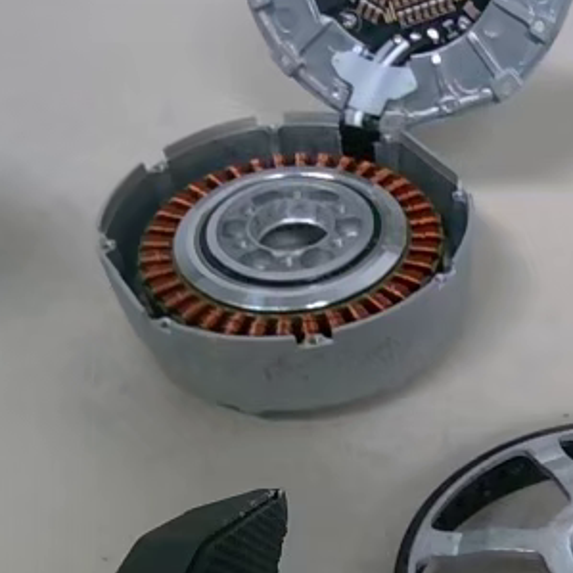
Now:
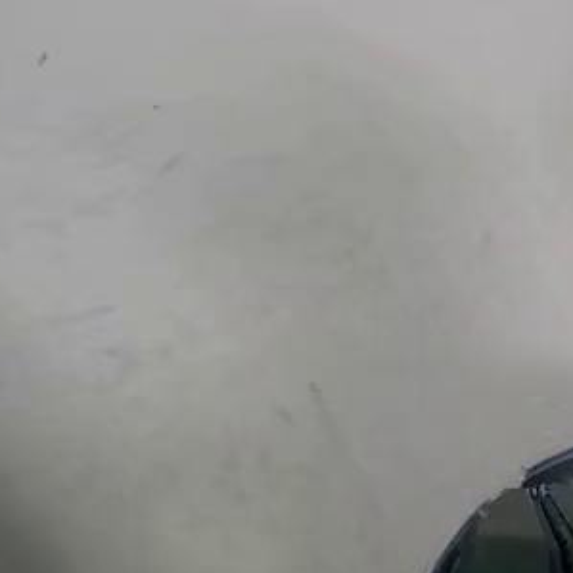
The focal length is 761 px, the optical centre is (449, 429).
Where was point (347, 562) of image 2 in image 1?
[96, 269]
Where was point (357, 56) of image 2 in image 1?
[51, 42]
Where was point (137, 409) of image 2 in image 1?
out of view
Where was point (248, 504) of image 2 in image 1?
[26, 261]
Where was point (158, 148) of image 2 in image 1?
out of view
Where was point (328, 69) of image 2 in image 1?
[32, 53]
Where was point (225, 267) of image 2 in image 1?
out of view
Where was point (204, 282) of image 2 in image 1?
out of view
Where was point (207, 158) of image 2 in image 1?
out of view
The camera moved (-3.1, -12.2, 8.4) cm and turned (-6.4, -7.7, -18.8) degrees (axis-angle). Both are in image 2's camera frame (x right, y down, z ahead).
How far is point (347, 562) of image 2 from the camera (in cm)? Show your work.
Same point in image 1: (96, 269)
Lens distortion: small
With the camera's turn undone = (96, 269) rotated by (6.4, 7.7, 18.8) degrees = (283, 99)
Disparity in y = 99 - 562 = -463 px
Pixels from centre = 99 - 429 = -330 px
Depth = (focal length * move down - pixels from centre * move ahead) / disparity = (761 * (-12.2) - (-330) * 8.4) / (-463) = (-9284.2 - (-2772)) / (-463) = -6512.2 / (-463) = 14.1 cm
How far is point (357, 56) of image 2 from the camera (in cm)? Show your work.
Same point in image 1: (51, 42)
Lens distortion: too large to triangulate
Depth ≈ 21.1 cm
